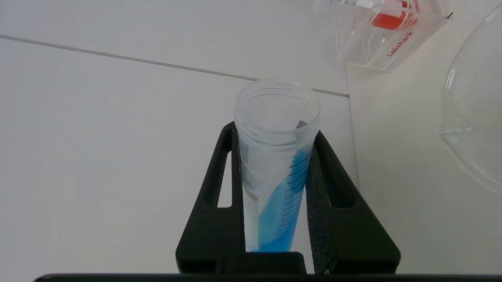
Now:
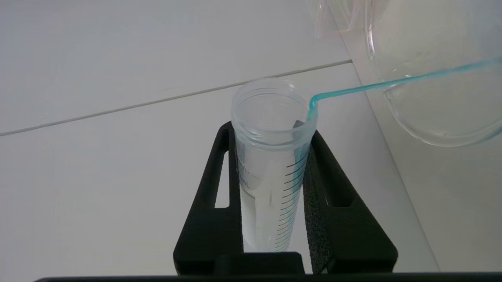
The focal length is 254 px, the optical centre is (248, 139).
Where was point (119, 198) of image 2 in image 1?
[67, 152]
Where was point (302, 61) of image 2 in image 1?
[305, 78]
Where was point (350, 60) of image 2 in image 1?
[348, 95]
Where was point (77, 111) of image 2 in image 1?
[44, 36]
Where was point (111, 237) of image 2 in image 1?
[43, 194]
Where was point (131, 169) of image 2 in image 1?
[94, 124]
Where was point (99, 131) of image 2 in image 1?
[66, 68]
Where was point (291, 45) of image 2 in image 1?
[299, 60]
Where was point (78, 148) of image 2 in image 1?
[32, 78]
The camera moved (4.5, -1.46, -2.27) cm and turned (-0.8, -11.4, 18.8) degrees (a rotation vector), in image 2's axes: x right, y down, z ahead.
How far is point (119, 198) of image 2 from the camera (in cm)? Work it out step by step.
Same point in image 1: (67, 152)
Lens distortion: small
Without the rotation = (67, 152) rotated by (0.8, 11.4, -18.8) degrees = (145, 191)
Disparity in x = 145 - 119 = 26 px
Pixels from centre = 145 - 248 = -103 px
Depth = (focal length × move right - pixels from centre × move ahead) / disparity = (254 × 4.5 - (-103) × (-2.27)) / 26 = (1143 - 233.81) / 26 = 909.19 / 26 = 35.0 cm
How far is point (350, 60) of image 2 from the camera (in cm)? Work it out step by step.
Same point in image 1: (348, 95)
Lens distortion: small
Without the rotation = (348, 95) rotated by (0.8, 11.4, -18.8) degrees = (388, 45)
Disparity in x = 388 - 350 = 38 px
Pixels from centre = 388 - 248 = 140 px
Depth = (focal length × move right - pixels from centre × move ahead) / disparity = (254 × 4.5 - 140 × (-2.27)) / 38 = (1143 - (-317.8)) / 38 = 1460.8 / 38 = 38.4 cm
